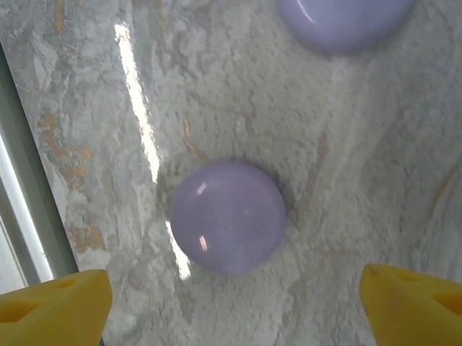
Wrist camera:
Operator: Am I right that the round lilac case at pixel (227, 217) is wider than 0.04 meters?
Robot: yes
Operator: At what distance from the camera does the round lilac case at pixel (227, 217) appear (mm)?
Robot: 133 millimeters, roughly.
